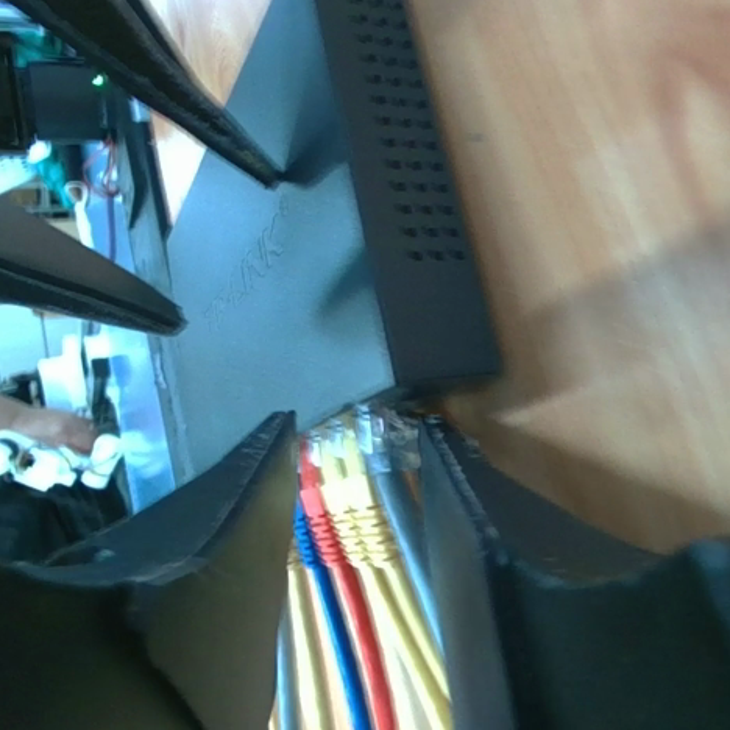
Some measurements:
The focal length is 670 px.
Should the TCP slide left or right to align with the switch at pixel x=304, y=279? -> Left
Report the distance the switch at pixel x=304, y=279 lies ahead of the fingertips along the gripper's heading. Report lengths in cm. -> 2.9 centimetres
